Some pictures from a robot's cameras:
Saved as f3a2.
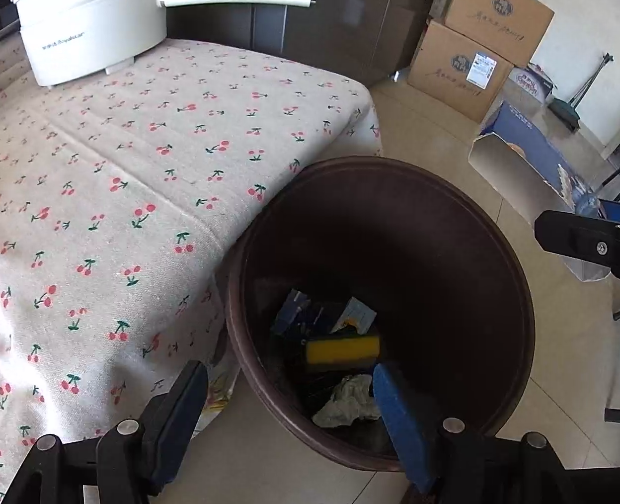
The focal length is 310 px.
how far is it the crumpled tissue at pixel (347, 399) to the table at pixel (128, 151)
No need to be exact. 348 mm.
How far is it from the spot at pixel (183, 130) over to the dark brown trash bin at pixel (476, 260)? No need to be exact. 301 mm.
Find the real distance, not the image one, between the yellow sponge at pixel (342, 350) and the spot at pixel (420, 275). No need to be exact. 137 mm.
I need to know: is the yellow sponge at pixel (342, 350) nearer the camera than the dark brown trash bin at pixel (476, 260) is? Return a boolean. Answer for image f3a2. False
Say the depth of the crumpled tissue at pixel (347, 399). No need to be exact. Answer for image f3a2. 336 mm.
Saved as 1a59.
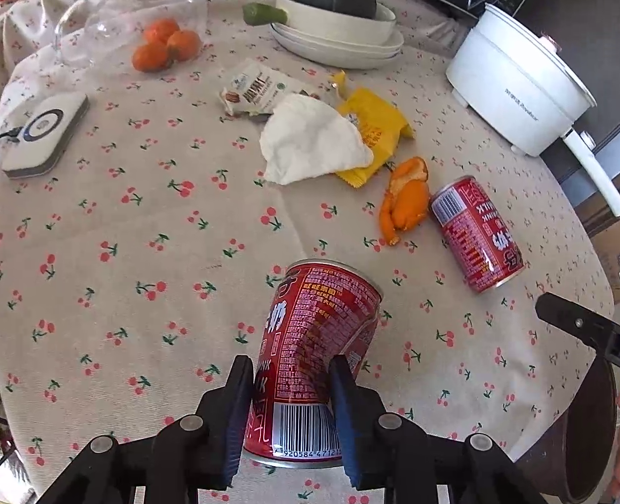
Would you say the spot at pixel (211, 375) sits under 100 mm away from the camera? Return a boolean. False
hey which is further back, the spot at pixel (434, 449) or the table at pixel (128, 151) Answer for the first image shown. The table at pixel (128, 151).
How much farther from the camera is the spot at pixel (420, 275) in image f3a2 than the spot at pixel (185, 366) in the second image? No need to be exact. 217 mm.
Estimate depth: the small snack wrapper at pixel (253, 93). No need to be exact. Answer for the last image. 250 mm.
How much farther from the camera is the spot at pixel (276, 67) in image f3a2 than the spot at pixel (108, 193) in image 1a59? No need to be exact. 130 mm.
